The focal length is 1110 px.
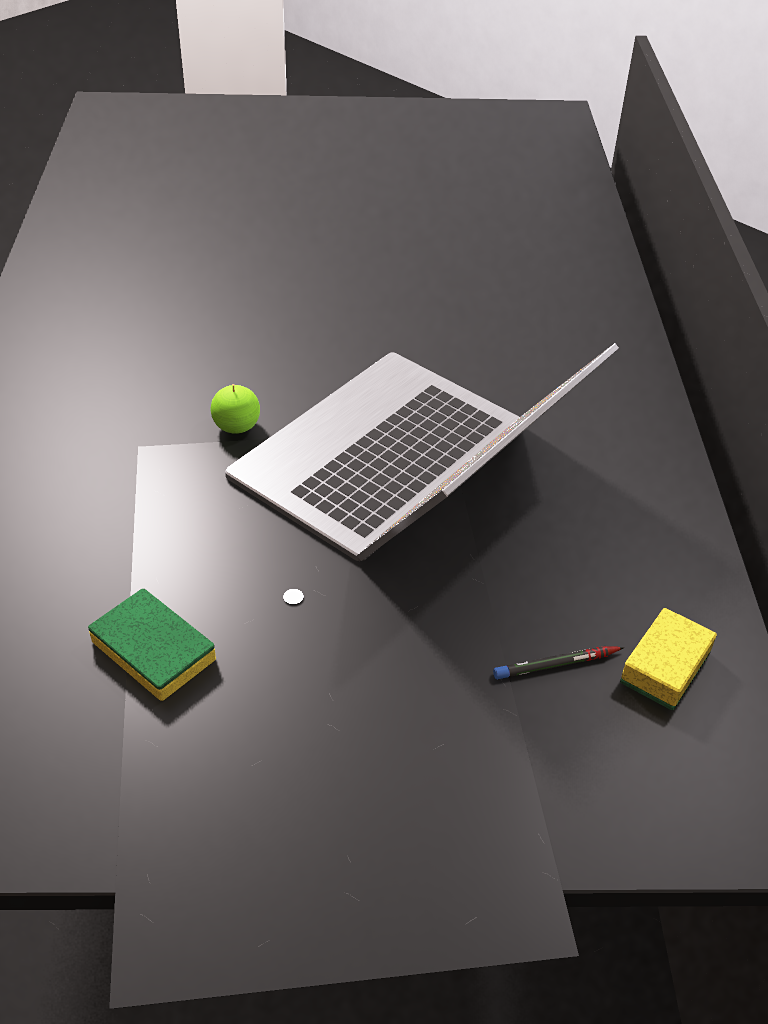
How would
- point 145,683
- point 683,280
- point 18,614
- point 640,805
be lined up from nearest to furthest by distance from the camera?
point 640,805, point 145,683, point 18,614, point 683,280

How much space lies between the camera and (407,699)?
1084mm

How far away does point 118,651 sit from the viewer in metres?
1.086

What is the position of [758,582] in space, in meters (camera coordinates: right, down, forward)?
(0.464, 0.087, 1.377)

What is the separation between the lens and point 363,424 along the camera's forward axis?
4.462 feet

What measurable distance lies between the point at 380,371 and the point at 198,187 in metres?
0.573

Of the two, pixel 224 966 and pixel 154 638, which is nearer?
pixel 224 966

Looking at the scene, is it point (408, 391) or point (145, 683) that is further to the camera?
point (408, 391)

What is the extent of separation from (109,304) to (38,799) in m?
0.782

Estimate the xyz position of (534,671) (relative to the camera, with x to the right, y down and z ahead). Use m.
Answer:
(0.150, 0.159, 1.107)

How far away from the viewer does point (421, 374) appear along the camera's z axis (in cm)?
143.4

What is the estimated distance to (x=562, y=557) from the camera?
1227 millimetres

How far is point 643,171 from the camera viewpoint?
1.929 meters

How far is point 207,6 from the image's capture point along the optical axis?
107.25 inches

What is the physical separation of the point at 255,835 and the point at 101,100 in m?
1.509

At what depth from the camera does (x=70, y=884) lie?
940mm

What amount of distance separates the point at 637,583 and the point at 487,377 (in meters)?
0.384
